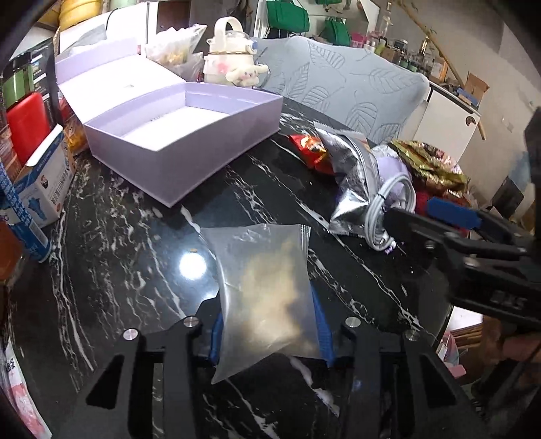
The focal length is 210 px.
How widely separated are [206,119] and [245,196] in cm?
20.6

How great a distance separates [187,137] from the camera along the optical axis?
15.3 centimetres

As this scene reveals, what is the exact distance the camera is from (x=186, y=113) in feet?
1.054

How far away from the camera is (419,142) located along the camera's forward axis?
16.7cm

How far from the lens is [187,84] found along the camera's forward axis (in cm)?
31.4

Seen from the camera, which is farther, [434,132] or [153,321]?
[434,132]

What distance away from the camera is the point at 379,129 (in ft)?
1.316

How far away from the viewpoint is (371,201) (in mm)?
157

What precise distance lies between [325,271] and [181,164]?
149 millimetres

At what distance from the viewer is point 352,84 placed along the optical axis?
41.6cm

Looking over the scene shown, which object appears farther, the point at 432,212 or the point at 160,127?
the point at 160,127

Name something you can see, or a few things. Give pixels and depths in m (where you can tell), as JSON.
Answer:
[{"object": "clear zip bag", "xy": [263, 290]}, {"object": "lilac box", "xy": [189, 135], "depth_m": 0.154}]

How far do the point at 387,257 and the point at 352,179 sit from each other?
0.078m

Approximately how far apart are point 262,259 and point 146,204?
14.0cm

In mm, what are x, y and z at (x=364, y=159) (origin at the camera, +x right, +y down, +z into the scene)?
(85, -61, 164)

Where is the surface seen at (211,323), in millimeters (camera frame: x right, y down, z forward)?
(-25, 41, 79)

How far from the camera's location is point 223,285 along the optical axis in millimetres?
90

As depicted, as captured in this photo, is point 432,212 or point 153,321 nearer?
point 153,321
